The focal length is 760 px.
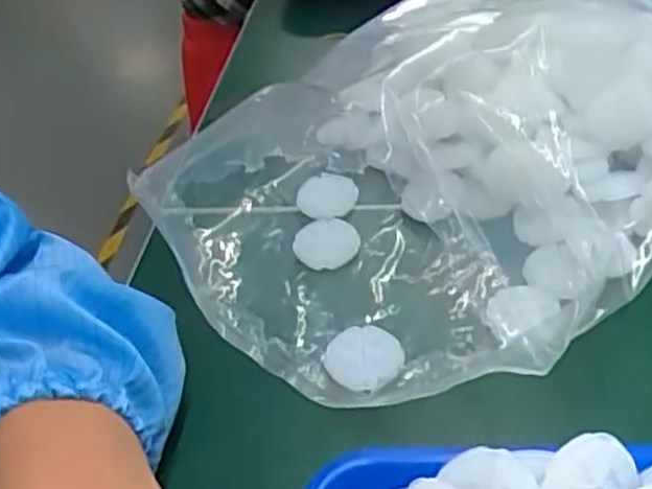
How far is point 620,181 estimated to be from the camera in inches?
16.52

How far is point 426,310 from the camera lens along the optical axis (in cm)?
39.4

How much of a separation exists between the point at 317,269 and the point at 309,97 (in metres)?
0.142

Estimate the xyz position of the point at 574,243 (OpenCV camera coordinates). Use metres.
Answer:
(0.131, 0.000, 0.397)

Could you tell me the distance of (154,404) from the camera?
318mm

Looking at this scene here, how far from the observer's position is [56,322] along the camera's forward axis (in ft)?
1.004

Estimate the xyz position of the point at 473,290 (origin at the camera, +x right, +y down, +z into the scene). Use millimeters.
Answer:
(78, 25, 399)

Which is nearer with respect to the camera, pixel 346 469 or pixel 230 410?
pixel 346 469

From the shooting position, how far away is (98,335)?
31.0 centimetres

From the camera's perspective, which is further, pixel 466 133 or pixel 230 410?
pixel 466 133

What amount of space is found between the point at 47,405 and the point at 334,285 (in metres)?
0.182

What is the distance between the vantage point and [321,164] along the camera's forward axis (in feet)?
1.650

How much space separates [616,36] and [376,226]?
0.177 m

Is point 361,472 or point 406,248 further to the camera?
point 406,248

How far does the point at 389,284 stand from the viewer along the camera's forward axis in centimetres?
41.4

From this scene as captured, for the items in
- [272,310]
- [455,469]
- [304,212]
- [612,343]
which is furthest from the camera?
[304,212]

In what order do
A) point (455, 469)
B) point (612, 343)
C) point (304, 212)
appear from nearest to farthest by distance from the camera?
point (455, 469), point (612, 343), point (304, 212)

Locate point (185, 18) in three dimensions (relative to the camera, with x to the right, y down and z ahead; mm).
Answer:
(-262, -422, 1408)

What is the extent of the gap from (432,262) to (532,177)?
0.246 ft

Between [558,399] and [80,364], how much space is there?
8.40 inches

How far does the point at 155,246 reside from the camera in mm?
445

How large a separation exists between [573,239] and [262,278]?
0.561ft

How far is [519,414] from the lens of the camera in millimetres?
346
